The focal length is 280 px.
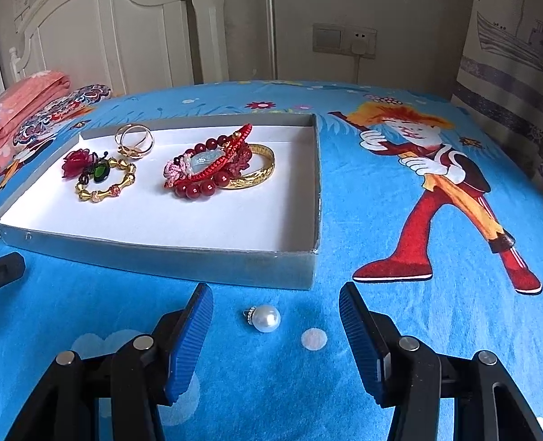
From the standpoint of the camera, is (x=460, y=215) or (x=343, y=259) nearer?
(x=343, y=259)

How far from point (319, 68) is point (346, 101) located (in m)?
0.42

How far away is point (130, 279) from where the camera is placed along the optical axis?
15.6 centimetres

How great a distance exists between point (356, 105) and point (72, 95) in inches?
33.87

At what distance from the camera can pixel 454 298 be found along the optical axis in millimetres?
133

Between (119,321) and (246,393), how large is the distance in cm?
8.2

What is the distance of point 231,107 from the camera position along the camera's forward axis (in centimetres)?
36.5

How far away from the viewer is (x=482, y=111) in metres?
0.35

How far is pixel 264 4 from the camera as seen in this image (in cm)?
61.2

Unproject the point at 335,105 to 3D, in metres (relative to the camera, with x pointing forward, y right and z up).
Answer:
(0.358, 0.089, 0.160)

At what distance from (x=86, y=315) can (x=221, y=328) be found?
0.289 ft

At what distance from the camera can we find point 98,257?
6.02 inches

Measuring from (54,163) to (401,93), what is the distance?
54.3 cm

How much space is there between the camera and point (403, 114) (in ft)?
1.12

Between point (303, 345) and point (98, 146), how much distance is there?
0.32 metres

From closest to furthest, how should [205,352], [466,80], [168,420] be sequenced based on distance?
[168,420] → [205,352] → [466,80]

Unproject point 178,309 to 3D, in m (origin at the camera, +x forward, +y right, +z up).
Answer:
(0.141, -0.051, -0.048)

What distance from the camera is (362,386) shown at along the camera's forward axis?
0.11 metres

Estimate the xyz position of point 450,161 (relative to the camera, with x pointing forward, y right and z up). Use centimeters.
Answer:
(24.5, 18.9, 6.3)

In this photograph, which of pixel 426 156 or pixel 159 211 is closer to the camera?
pixel 159 211

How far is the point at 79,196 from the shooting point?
8.41 inches

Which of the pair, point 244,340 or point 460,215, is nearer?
point 244,340

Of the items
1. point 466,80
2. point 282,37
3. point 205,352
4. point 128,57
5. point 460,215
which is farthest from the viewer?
point 128,57
